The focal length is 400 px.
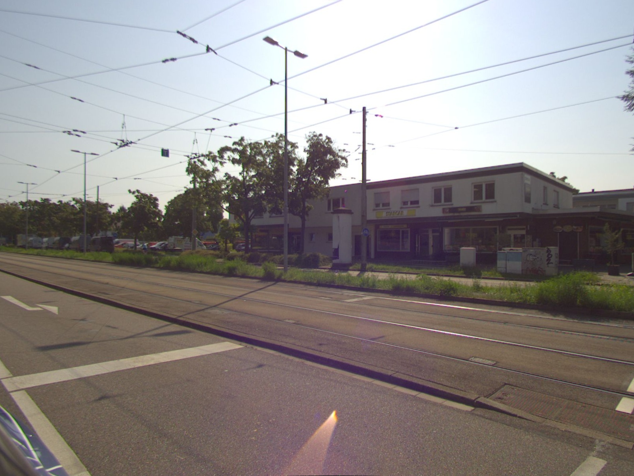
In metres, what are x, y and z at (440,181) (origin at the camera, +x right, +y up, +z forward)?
(9.56, 4.24, 30.23)

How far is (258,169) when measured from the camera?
1401 inches

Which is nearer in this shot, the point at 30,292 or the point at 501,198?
the point at 30,292

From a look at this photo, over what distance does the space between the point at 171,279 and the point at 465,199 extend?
2085 centimetres

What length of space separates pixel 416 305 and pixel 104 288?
1155 cm

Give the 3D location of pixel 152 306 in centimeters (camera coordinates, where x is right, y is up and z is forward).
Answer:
(-416, -168, 1025)

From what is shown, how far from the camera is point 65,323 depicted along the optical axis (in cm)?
817

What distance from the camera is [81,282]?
1758 centimetres

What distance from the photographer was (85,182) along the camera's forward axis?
3974 centimetres

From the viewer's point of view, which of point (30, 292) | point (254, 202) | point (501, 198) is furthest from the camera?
point (254, 202)

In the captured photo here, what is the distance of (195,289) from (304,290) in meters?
3.98

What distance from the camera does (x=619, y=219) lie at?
26625mm

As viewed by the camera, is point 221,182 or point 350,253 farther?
point 221,182

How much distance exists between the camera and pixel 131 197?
5865 cm

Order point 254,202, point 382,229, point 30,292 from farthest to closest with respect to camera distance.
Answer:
point 254,202
point 382,229
point 30,292

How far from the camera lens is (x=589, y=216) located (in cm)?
2592

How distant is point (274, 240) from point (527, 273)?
112 feet

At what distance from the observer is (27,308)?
10340 millimetres

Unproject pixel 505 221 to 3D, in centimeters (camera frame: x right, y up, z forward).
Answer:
(1392, 119, 2856)

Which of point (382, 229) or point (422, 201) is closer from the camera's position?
point (422, 201)

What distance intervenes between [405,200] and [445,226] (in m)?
3.92

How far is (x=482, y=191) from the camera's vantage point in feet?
114

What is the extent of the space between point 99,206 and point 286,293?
2717 inches
